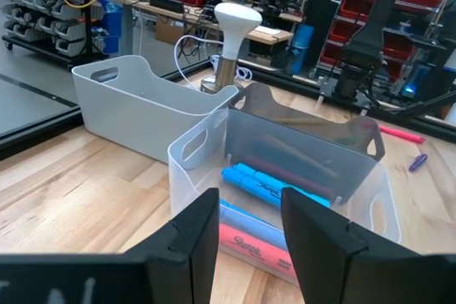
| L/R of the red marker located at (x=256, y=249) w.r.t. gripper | right |
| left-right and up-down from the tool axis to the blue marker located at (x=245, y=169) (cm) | right 1.0, then down 7.7 |
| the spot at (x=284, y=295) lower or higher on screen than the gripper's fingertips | lower |
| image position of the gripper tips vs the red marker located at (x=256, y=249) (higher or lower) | higher |
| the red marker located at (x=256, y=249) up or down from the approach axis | down |
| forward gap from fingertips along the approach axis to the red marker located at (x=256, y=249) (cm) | 9.8 |
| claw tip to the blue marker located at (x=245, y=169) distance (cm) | 22.8 |
